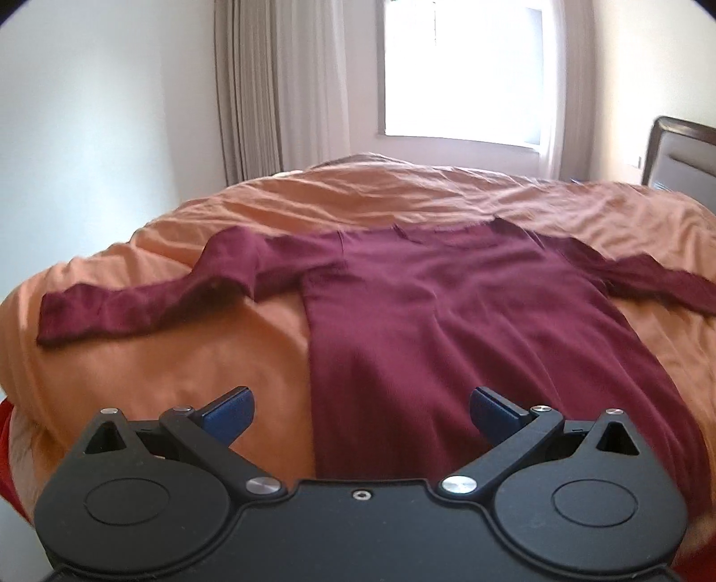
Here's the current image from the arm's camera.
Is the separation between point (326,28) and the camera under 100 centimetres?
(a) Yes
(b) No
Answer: b
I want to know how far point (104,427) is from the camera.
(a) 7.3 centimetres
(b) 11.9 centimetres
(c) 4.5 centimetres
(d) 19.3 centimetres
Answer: a
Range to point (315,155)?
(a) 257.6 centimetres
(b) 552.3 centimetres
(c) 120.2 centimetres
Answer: a
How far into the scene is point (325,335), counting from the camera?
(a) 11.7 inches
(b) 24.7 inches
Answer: a
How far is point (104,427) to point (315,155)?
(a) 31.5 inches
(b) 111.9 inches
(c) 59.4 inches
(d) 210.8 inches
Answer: b
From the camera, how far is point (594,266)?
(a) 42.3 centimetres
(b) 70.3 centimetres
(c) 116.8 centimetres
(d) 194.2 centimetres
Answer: a
